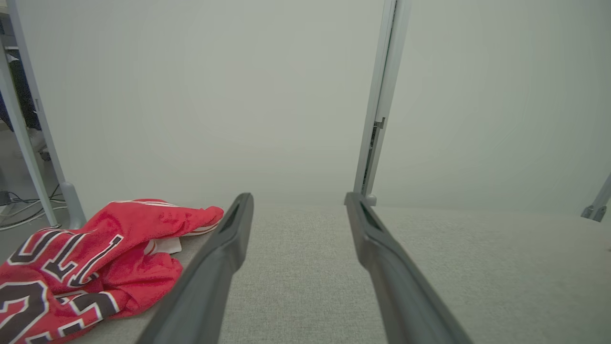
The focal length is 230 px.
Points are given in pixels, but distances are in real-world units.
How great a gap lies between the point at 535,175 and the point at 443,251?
803 millimetres

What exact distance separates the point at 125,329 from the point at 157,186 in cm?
64.0

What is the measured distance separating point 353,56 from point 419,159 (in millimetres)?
388

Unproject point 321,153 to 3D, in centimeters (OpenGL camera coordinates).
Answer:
(5.1, 9.5, -74.2)

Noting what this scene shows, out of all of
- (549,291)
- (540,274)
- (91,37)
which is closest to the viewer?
(549,291)

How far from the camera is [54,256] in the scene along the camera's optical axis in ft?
0.653

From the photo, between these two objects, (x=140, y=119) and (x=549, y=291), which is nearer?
(x=549, y=291)

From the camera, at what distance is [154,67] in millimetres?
616

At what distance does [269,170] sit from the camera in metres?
0.754

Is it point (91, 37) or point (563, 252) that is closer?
point (563, 252)

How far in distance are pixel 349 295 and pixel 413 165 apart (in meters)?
0.634

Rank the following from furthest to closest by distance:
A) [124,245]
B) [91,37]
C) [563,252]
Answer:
[91,37] → [563,252] → [124,245]

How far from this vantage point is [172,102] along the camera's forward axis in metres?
0.655

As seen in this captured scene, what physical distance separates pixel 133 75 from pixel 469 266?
859 millimetres

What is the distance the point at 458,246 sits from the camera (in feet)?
1.155

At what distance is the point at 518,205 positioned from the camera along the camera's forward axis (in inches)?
33.80

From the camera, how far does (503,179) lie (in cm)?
81.3

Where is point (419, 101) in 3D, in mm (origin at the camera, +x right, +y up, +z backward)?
(344, 246, -696)

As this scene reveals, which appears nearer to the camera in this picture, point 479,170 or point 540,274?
point 540,274

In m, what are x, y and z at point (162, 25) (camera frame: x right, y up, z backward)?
(-0.365, 0.404, -0.579)

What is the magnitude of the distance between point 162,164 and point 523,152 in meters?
1.202

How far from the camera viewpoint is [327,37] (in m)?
0.619

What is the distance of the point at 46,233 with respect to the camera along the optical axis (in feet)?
0.645
